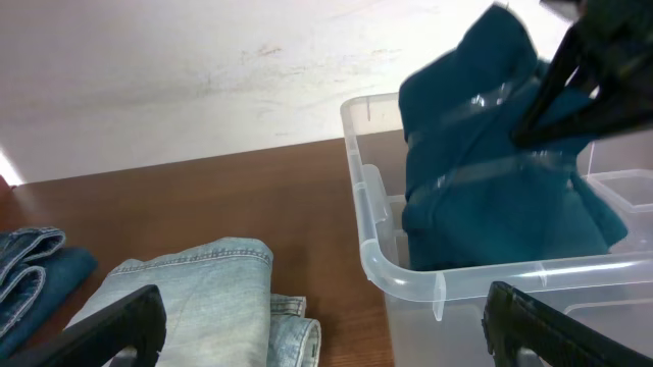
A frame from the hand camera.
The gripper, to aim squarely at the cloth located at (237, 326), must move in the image down.
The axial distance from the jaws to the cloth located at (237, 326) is 4.0 inches.
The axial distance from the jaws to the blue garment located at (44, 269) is 6.5 inches.
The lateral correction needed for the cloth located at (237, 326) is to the left.
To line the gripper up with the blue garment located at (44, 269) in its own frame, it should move 10.3 inches to the left and 5.2 inches down.
